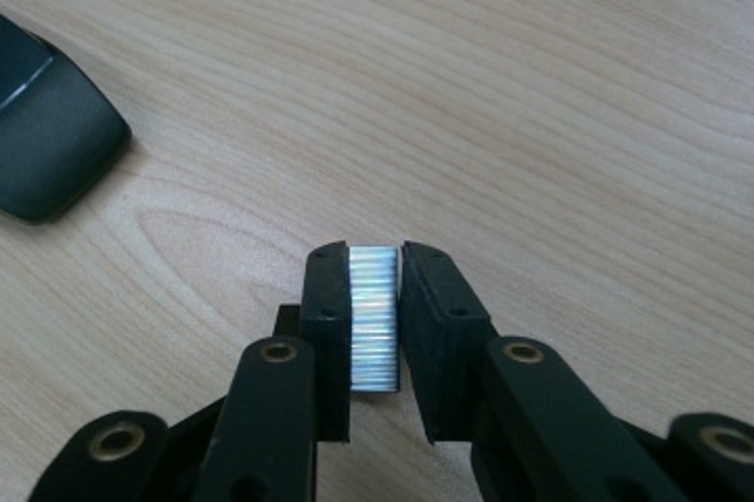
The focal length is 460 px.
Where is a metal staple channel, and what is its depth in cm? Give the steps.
Pixel: (371, 260)
Edges: (373, 247), (373, 392)
Size in pixels = 392 - 247 = 145 px
Physical size ≈ 3.0 cm
Depth = focal length · physical size / size in pixels = 460 · 3.0 / 145 = 9.5 cm
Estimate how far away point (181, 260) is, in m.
0.123
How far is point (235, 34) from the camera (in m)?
0.153
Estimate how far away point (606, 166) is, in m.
0.134
